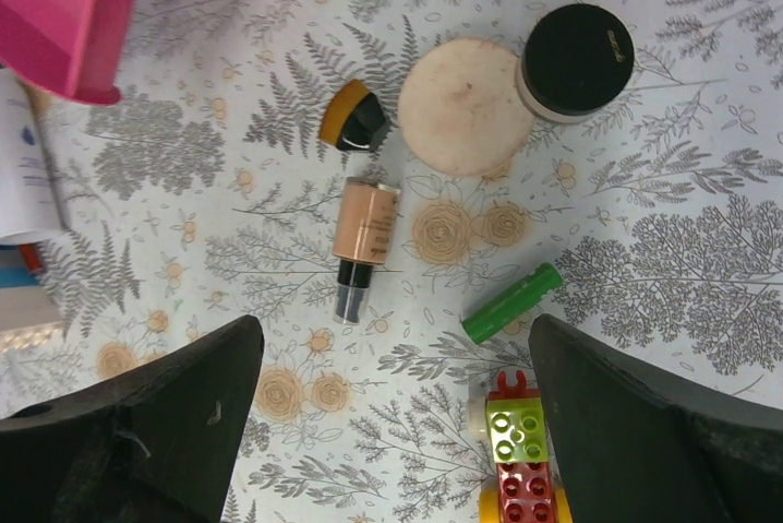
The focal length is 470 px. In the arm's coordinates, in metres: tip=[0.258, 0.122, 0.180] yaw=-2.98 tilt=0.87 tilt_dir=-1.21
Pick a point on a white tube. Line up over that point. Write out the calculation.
White tube: pixel (3, 137)
Spot straight below the gripper: (460, 287)
Error right in the picture ≈ -0.343 m
Error up in the picture ≈ 0.117 m
Picture right, in the arm's axes = (cos(yaw), sin(yaw)) = (cos(-2.98), sin(-2.98)) = (-0.987, -0.161)
Picture up, in the arm's axes = (-sin(yaw), cos(yaw)) = (0.161, -0.987)
Move = error right * picture right + error up * picture up = -0.343 * (-0.987, -0.161) + 0.117 * (0.161, -0.987) = (0.357, -0.060) m
New position = tip + move = (0.258, 0.122) + (0.357, -0.060) = (0.615, 0.062) m
Distance to move = sqrt(0.357^2 + (-0.060)^2) = 0.362 m
Lined up before moving (within 0.02 m)? 0.362 >= 0.02, so no
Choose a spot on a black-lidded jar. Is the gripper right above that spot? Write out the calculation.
Black-lidded jar: pixel (575, 68)
Spot straight below the gripper: (460, 287)
Error right in the picture ≈ 0.070 m
Error up in the picture ≈ 0.127 m
Picture right, in the arm's axes = (cos(yaw), sin(yaw)) = (cos(-2.98), sin(-2.98)) = (-0.987, -0.161)
Picture up, in the arm's axes = (-sin(yaw), cos(yaw)) = (0.161, -0.987)
Move = error right * picture right + error up * picture up = 0.070 * (-0.987, -0.161) + 0.127 * (0.161, -0.987) = (-0.049, -0.137) m
New position = tip + move = (0.258, 0.122) + (-0.049, -0.137) = (0.209, -0.015) m
Distance to move = sqrt((-0.049)^2 + (-0.137)^2) = 0.145 m
Lined up (within 0.02 m)? 0.145 >= 0.02, so no
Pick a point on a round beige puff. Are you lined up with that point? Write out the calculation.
Round beige puff: pixel (466, 119)
Spot straight below the gripper: (460, 287)
Error right in the picture ≈ 0.007 m
Error up in the picture ≈ 0.108 m
Picture right, in the arm's axes = (cos(yaw), sin(yaw)) = (cos(-2.98), sin(-2.98)) = (-0.987, -0.161)
Picture up, in the arm's axes = (-sin(yaw), cos(yaw)) = (0.161, -0.987)
Move = error right * picture right + error up * picture up = 0.007 * (-0.987, -0.161) + 0.108 * (0.161, -0.987) = (0.010, -0.108) m
New position = tip + move = (0.258, 0.122) + (0.010, -0.108) = (0.268, 0.014) m
Distance to move = sqrt(0.010^2 + (-0.108)^2) = 0.108 m
Lined up (within 0.02 m)? 0.108 >= 0.02, so no
